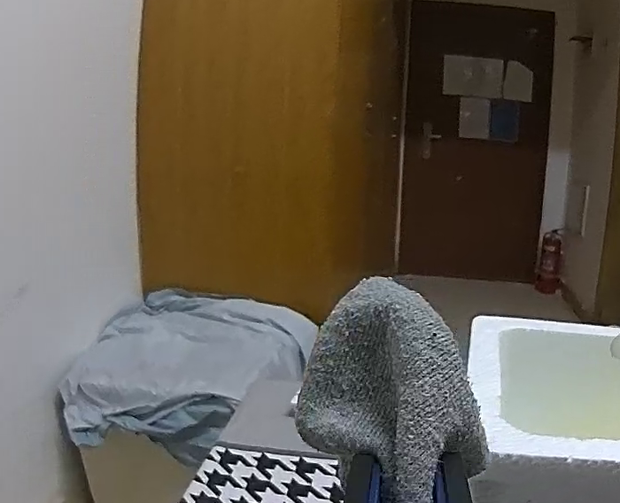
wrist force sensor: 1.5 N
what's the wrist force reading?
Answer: 1.5 N
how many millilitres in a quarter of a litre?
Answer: 250 ml
Depth to the grey sock at (392, 395), please. In centimetres, please.
Answer: 11.2
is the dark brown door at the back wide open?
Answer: no, it's shut
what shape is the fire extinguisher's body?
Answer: It's an upright cylinder.
What is the depth value of the spot at (201, 437)? In centimetres, please.
Answer: 108.7
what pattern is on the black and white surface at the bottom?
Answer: houndstooth
